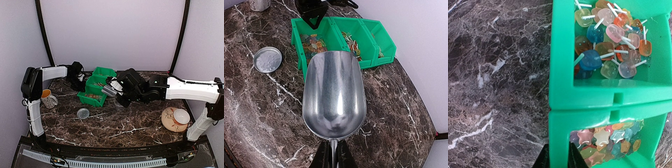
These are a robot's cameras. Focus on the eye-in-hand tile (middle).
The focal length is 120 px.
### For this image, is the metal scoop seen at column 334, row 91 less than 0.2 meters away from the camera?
yes

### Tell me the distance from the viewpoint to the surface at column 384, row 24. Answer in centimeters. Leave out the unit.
49

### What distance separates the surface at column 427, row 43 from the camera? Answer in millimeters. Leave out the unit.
379

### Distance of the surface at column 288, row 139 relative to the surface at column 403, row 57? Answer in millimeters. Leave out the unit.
580

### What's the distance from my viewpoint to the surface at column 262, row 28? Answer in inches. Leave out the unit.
13

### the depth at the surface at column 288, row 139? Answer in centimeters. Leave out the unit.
26

